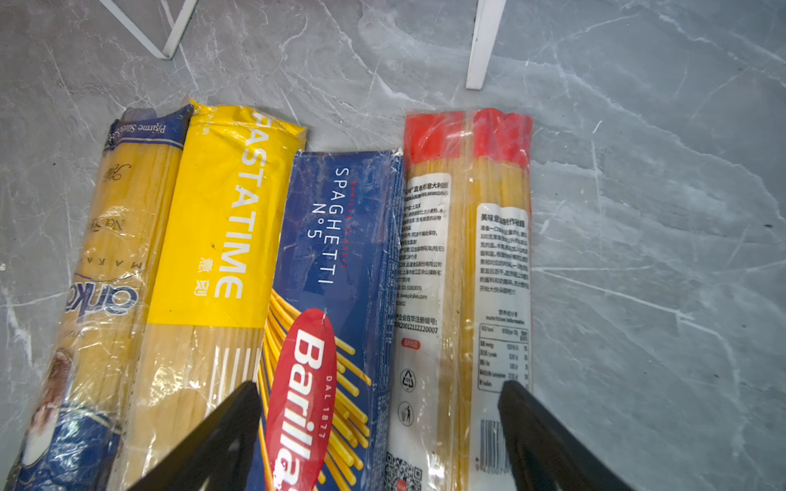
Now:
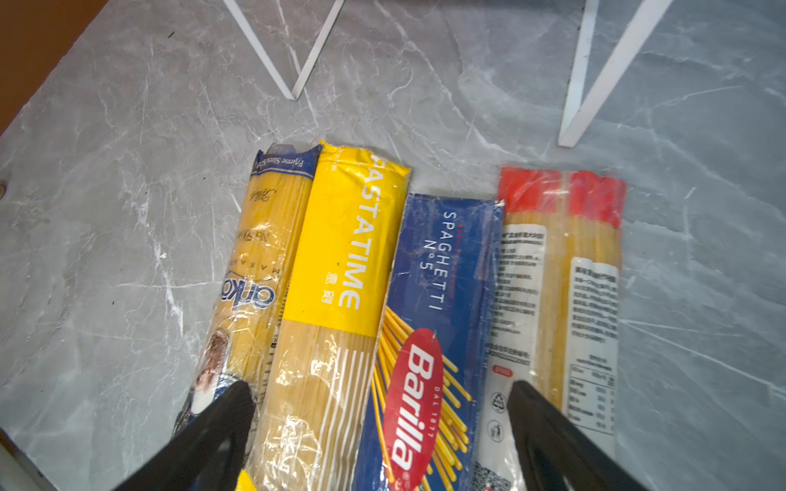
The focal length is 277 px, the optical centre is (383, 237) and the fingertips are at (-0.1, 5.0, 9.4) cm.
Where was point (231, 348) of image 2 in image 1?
[75, 371]
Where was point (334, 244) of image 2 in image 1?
[208, 223]
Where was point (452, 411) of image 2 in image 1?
[349, 401]
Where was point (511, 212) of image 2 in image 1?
[415, 163]
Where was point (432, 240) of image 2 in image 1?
[321, 203]
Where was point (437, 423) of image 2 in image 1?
[329, 420]
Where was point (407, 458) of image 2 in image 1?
[293, 469]
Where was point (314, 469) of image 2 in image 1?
out of view
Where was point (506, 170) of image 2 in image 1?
[410, 117]
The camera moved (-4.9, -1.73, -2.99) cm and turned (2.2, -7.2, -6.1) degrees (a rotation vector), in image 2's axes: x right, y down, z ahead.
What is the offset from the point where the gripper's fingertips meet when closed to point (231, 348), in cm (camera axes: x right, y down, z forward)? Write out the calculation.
In image 1: (75, 371)
Lens distortion: small
Corrected for the turn = (75, 371) rotated by (-2.2, 7.2, 6.1) degrees = (129, 339)
Disparity in x = 129 - 231 = -102 px
Pixels from centre = 129 - 383 = -254 px
Depth = (focal length × move right - pixels from centre × move ahead) / disparity = (277 × (-4.9) - (-254) × (-2.99)) / (-102) = (-1357.3 - 759.46) / (-102) = -2116.76 / (-102) = 20.8 cm
Right of the camera ≈ -11.5 cm
Down from the camera ≈ 7.8 cm
Offset = (right, down, depth) - fingertips = (-11.5, 7.8, 20.8) - (-0.1, 5.0, 9.4) = (-11.4, 2.8, 11.4) cm
Between the fingers? no
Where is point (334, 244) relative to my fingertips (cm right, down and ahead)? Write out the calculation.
In image 1: (208, 223)
Lens distortion: small
Corrected for the turn = (208, 223) rotated by (-2.2, 7.2, 6.1) degrees = (255, 219)
Disparity in x = 255 - 334 = -79 px
Pixels from centre = 255 - 383 = -128 px
Depth = (focal length × move right - pixels from centre × move ahead) / disparity = (277 × (-4.9) - (-128) × (-2.99)) / (-79) = (-1357.3 - 382.72) / (-79) = -1740.02 / (-79) = 22.0 cm
Right of the camera = (x - centre x) × depth / focal length = (334 - 383) × 22.0 / 277 = -3.9 cm
Down from the camera = (y - centre y) × depth / focal length = (244 - 237) × 22.0 / 277 = 0.6 cm
Offset = (right, down, depth) - fingertips = (-3.9, 0.6, 22.0) - (-0.1, 5.0, 9.4) = (-3.8, -4.4, 12.6) cm
Between the fingers? no
